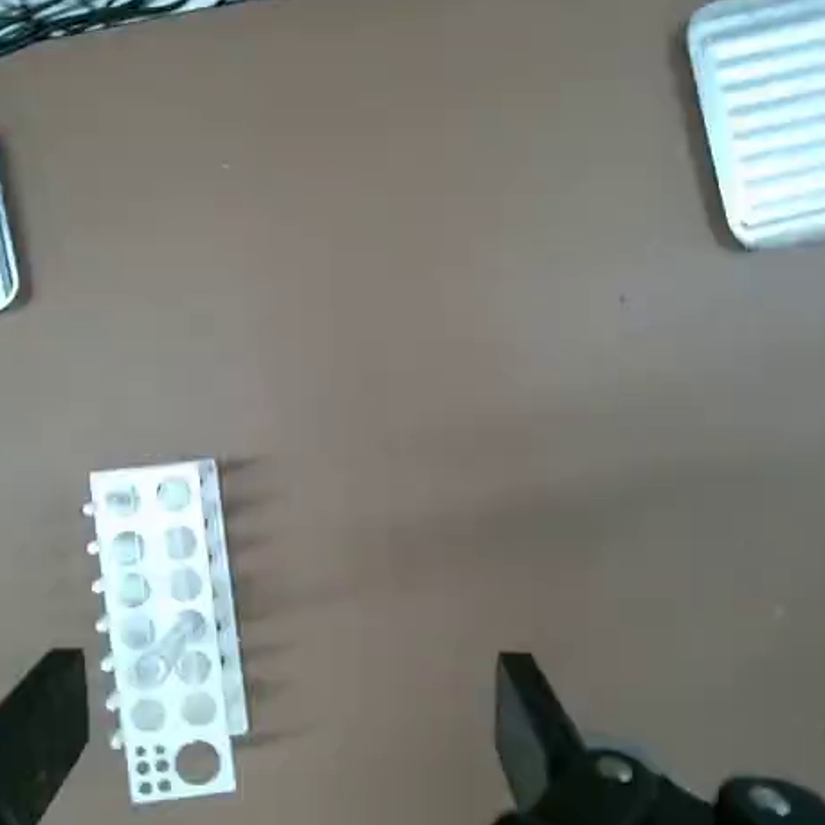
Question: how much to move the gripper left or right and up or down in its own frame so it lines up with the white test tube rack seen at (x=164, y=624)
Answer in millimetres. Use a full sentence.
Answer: To center the white test tube rack seen at (x=164, y=624) on the tool axis, the gripper moves 109 millimeters left and 114 millimeters down.

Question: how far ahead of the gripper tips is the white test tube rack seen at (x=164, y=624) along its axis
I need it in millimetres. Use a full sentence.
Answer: The fingertips would draw level with the white test tube rack seen at (x=164, y=624) after a forward move of 295 millimeters.

